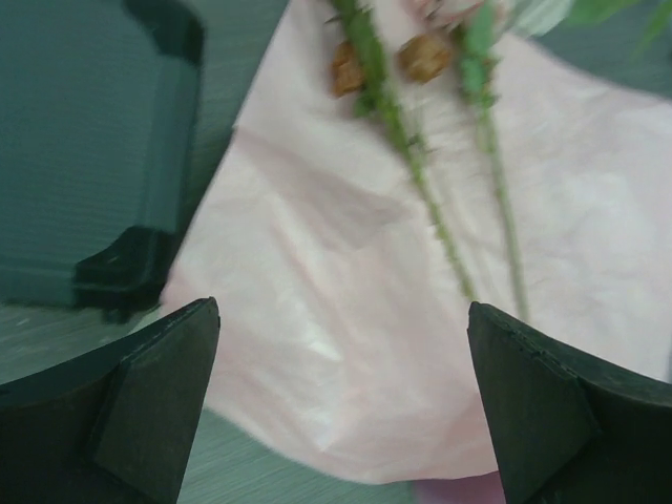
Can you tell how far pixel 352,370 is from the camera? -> 0.332 m
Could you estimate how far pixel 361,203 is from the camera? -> 0.416 m
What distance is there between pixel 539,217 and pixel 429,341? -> 0.196 m
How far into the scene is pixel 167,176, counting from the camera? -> 0.285 m
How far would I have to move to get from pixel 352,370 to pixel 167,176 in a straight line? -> 0.184 m
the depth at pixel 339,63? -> 0.416 m
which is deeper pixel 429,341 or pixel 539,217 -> Pixel 539,217
